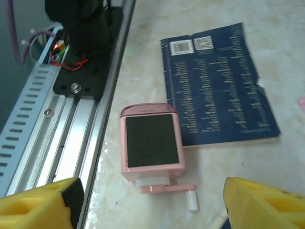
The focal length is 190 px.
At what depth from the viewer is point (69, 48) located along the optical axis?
0.297 metres

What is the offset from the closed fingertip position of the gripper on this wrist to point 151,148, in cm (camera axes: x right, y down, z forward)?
(-0.2, -0.8, 6.7)

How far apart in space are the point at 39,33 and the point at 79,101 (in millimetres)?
158

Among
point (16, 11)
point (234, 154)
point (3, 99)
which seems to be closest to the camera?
point (234, 154)

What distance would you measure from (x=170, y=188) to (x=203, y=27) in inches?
11.19

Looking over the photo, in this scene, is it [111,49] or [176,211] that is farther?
[111,49]

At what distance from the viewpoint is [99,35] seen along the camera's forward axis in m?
0.263

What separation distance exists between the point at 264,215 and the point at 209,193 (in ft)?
0.532

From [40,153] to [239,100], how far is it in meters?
0.263

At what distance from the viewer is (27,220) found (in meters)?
0.058

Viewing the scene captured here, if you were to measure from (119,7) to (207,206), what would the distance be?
36.0 cm

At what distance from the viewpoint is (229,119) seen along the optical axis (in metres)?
0.236

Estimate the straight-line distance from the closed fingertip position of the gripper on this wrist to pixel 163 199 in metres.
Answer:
0.129

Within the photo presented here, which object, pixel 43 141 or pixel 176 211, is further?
pixel 43 141

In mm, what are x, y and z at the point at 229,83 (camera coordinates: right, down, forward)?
(106, -46, 258)

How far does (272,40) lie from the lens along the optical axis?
0.322m

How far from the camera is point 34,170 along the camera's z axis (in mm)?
221

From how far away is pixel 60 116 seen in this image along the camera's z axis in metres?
0.255

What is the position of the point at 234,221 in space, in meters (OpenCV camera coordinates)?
(0.037, 0.048, 0.085)

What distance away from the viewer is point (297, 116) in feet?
0.841

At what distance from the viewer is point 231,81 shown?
25.9cm

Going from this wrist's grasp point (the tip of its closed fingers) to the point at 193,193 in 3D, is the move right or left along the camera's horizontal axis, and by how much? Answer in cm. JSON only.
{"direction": "right", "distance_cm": 4.5}

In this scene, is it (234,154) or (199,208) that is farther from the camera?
(234,154)

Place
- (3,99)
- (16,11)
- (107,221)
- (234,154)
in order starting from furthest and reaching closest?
(16,11)
(3,99)
(234,154)
(107,221)

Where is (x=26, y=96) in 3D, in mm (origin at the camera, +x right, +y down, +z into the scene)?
(-184, -30, 270)

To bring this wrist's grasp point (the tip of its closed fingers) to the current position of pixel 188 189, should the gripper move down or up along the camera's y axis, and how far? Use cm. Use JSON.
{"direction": "down", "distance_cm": 4.7}

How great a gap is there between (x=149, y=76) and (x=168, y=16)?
146mm
